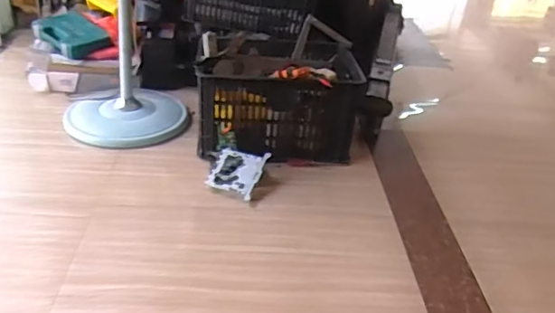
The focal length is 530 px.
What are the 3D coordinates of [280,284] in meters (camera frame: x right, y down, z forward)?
(0.007, 0.291, 1.199)

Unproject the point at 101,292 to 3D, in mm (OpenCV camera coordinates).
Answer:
(-385, 298, 1155)

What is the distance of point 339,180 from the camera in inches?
63.67

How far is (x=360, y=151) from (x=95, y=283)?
0.939 metres

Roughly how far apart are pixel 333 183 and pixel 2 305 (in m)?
0.926

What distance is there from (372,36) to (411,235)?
4.403ft

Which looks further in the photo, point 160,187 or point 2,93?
point 2,93

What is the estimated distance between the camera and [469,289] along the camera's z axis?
1.241 meters

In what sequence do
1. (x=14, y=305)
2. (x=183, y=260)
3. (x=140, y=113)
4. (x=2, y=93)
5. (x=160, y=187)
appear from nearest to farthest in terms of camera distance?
(x=14, y=305) < (x=183, y=260) < (x=160, y=187) < (x=140, y=113) < (x=2, y=93)

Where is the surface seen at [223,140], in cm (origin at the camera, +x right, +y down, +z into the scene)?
(-16.4, -4.8, 160.7)

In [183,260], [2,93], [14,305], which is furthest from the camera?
[2,93]

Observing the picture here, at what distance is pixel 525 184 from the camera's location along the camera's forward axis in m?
1.611

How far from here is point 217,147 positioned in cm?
160.9

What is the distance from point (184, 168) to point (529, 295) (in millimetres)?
992

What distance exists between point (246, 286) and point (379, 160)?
0.729 meters

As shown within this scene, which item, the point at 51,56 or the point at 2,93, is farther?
the point at 2,93

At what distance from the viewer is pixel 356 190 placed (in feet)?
5.149

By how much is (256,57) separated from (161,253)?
68.2cm

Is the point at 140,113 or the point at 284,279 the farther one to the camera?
the point at 140,113

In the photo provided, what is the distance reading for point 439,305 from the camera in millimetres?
1193

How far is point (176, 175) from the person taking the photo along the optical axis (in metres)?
1.571

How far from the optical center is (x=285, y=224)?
1379 millimetres

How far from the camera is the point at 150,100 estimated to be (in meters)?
1.887
